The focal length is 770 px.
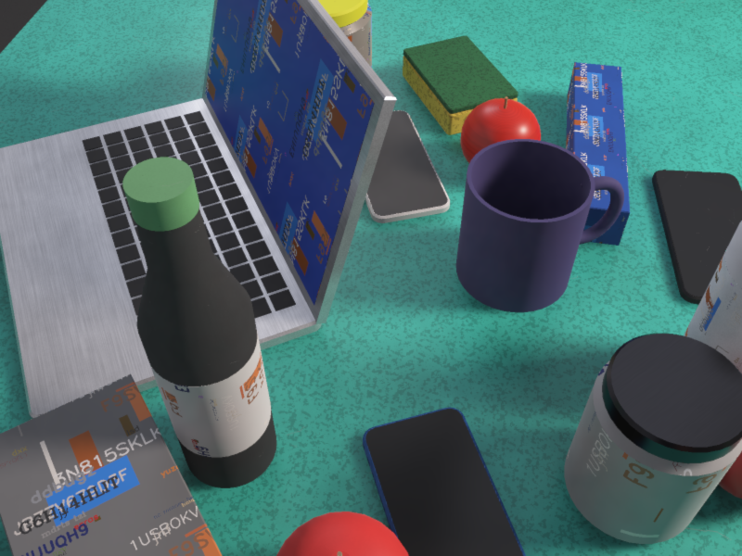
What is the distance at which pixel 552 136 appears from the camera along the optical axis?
72.3cm

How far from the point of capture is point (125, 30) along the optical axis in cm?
85.1

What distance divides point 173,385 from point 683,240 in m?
0.426

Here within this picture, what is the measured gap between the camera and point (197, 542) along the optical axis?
0.401 m

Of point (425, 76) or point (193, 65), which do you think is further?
point (193, 65)

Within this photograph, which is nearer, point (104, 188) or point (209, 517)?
point (209, 517)

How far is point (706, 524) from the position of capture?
0.468 metres

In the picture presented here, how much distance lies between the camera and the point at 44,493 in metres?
0.419

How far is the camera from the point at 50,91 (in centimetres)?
77.3

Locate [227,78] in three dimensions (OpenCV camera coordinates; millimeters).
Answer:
(-126, -176, 672)

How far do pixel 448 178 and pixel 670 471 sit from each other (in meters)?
0.357

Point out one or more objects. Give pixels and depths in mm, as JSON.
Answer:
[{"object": "mug", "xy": [522, 247], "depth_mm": 528}, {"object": "laptop", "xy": [255, 182], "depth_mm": 638}]

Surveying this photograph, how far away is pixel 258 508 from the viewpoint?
476 mm

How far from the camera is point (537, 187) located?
23.45 inches

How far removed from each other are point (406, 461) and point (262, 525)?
9.8 centimetres

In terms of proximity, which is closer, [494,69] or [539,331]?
[539,331]

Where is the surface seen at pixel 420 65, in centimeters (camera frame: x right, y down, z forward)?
(4.9, -20.8, 74.8)

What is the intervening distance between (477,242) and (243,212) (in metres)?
0.203
